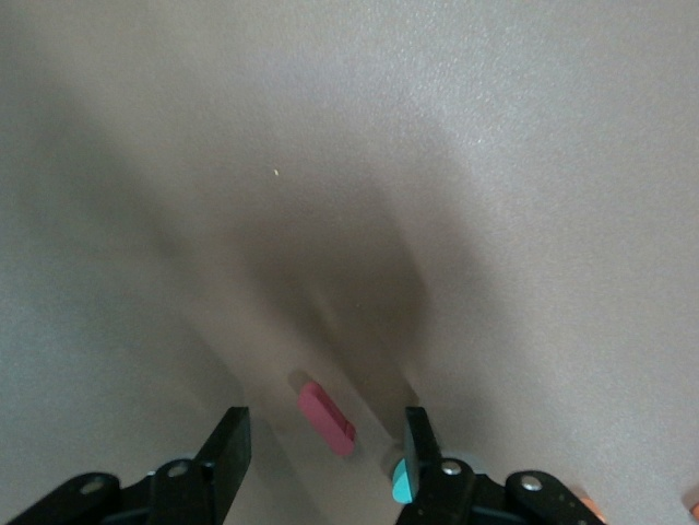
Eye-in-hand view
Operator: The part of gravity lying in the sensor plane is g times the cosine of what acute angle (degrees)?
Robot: Approximately 75 degrees.
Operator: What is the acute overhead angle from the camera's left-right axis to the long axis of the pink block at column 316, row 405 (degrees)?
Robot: Approximately 55 degrees.
